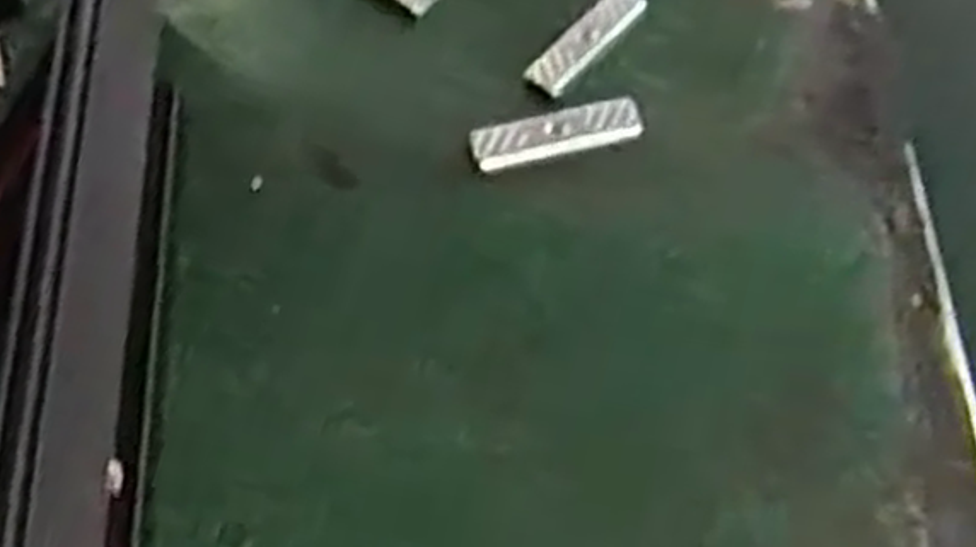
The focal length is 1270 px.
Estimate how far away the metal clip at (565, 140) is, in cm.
22.5
